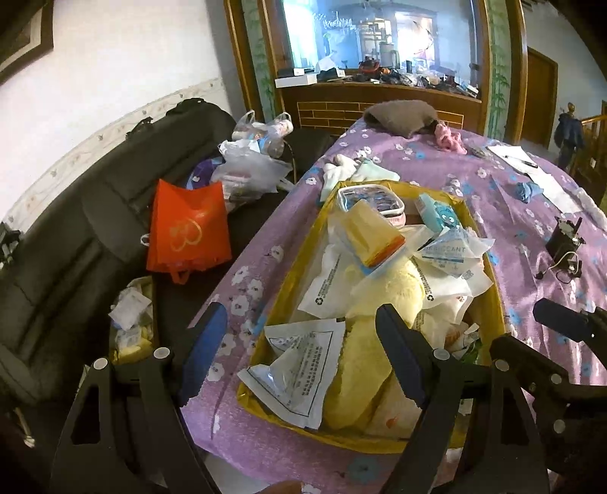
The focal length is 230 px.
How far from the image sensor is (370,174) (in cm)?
35.6

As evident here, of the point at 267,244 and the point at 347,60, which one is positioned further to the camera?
the point at 347,60

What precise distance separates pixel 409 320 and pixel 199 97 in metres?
1.61

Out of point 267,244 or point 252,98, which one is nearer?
point 267,244

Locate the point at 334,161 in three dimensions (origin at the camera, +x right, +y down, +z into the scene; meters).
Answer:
(0.059, -0.152, 0.388)

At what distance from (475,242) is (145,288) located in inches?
33.27

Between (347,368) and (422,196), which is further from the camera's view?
(422,196)

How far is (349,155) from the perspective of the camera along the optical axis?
0.42 metres

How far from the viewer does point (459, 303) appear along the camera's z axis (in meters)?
0.16

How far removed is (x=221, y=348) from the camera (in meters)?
0.19

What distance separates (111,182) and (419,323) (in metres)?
1.03

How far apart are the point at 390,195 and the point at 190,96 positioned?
1445 millimetres

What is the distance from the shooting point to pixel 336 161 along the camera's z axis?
1.247ft

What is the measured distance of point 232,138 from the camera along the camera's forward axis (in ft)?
3.57

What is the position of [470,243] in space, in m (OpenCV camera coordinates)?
(0.145, -0.005, 0.162)

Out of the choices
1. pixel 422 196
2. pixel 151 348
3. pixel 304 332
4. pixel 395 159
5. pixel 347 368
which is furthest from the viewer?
pixel 151 348

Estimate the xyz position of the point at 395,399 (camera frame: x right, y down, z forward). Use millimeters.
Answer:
(65, 104, 128)

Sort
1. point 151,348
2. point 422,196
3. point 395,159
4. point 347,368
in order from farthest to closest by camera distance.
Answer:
point 151,348
point 395,159
point 422,196
point 347,368

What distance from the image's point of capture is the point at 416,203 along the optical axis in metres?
0.26

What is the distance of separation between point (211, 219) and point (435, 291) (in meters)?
0.63

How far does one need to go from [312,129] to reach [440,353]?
1.39 m

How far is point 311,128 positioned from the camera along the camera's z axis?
1265 mm

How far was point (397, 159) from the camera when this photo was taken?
16.79 inches
